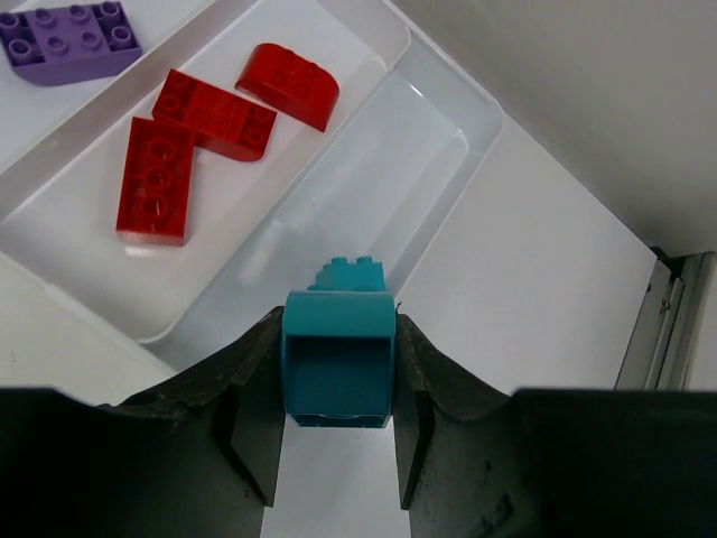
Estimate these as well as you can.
[request] Which side of the fingers is the purple brick on, and how far over? In cm, please.
[reply] left 14.5 cm
[request] Determine whether the small teal block at x=337, y=327 is within 1 cm of the end-effector fingertips. (yes/no)
[reply] no
[request] Give me the range from the camera to the purple brick. In cm, please.
[reply] 23.0 cm
